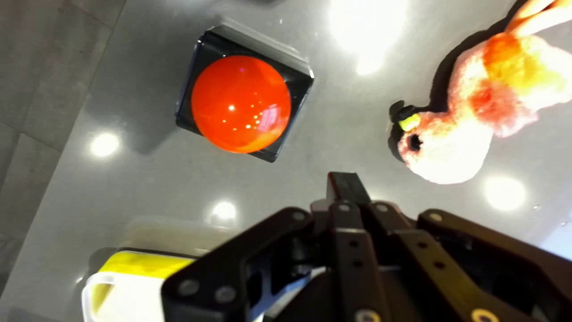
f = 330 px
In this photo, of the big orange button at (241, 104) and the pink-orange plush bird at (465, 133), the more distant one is the pink-orange plush bird.
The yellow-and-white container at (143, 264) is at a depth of 0.444 m.
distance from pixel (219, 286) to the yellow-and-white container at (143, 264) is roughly 0.413 m
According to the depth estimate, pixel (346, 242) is 0.098 m from the camera.
